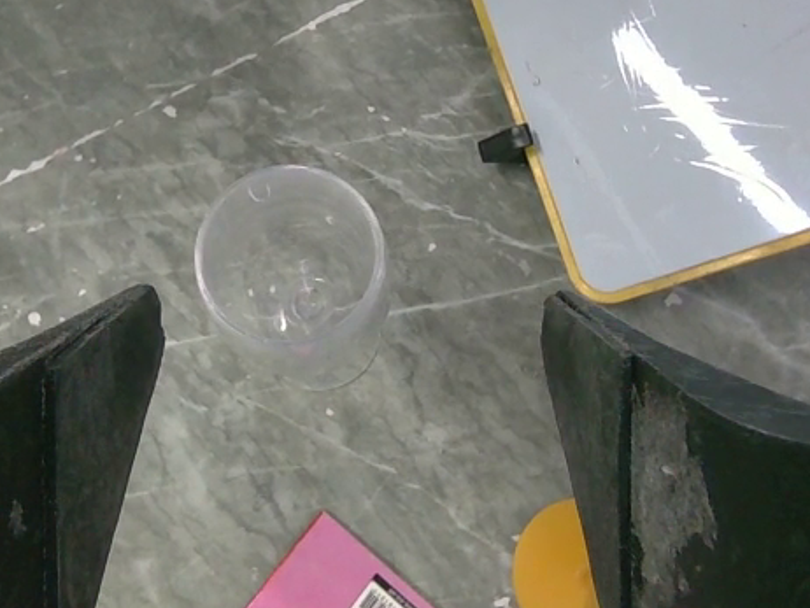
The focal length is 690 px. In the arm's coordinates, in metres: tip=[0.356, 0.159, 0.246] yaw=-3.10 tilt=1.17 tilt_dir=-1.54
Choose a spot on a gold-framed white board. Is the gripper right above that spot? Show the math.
Gold-framed white board: pixel (716, 34)
Where the gripper would land: (362, 336)
Offset right in the picture ≈ 0.176 m
Offset up in the picture ≈ 0.162 m
Picture right, in the arm's axes = (cos(yaw), sin(yaw)) = (cos(-3.10), sin(-3.10)) = (-0.999, -0.042)
Picture up, in the arm's axes = (-sin(yaw), cos(yaw)) = (0.042, -0.999)
Move = offset right · picture right + offset up · picture up = 0.176 · (-0.999, -0.042) + 0.162 · (0.042, -0.999) = (-0.169, -0.169) m
Target = tip + move = (0.356, 0.159) + (-0.169, -0.169) = (0.187, -0.010) m
Distance to move = √((-0.169)² + (-0.169)²) = 0.239 m
Lined up (within 0.02 m)? 0.239 ≥ 0.02, so no
